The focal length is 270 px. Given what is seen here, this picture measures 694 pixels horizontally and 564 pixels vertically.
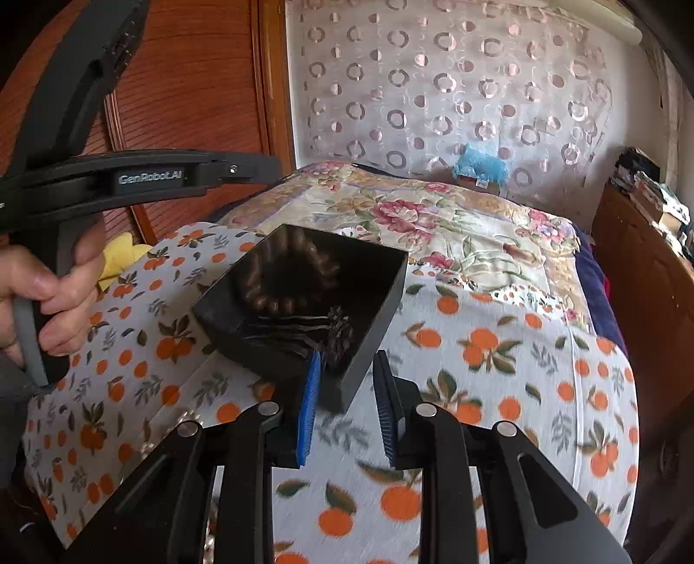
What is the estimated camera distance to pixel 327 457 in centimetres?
15.3

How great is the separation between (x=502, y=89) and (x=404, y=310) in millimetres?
1874

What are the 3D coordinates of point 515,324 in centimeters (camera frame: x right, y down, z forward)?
(16.3, 3.1, 21.8)

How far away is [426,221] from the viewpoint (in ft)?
3.10

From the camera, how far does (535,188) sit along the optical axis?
1415mm

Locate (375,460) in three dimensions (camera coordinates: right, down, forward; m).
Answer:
(0.020, 0.110, 0.151)

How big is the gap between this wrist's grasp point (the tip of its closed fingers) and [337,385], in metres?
0.02

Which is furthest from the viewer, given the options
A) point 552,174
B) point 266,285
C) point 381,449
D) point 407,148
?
point 407,148

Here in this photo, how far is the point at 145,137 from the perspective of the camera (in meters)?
0.58

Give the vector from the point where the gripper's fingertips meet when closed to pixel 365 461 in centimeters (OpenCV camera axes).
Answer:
(1.2, 7.5, 2.1)

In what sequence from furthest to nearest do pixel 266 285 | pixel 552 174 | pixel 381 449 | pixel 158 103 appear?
pixel 552 174, pixel 158 103, pixel 266 285, pixel 381 449

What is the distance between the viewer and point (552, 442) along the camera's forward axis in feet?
0.45

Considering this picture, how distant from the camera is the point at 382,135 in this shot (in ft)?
5.70

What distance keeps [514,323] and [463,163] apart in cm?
178.5

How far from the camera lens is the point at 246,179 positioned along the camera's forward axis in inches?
5.38

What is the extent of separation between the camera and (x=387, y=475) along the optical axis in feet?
0.47

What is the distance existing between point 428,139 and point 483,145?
1.320 feet

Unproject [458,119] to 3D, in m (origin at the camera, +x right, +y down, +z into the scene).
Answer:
(0.773, -1.189, 1.427)

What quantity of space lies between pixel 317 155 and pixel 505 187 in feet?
4.99

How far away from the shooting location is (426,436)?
0.07 meters

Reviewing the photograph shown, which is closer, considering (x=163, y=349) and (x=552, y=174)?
(x=163, y=349)

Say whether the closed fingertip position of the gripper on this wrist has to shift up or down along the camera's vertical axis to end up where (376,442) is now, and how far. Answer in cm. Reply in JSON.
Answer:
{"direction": "down", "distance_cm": 6.5}

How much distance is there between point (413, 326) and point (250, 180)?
17.5cm

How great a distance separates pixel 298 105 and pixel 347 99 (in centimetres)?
44.4

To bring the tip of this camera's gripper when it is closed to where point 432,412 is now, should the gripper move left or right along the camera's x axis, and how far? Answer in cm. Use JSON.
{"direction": "right", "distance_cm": 2.7}

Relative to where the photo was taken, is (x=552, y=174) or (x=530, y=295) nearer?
(x=530, y=295)

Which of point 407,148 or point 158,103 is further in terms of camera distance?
point 407,148
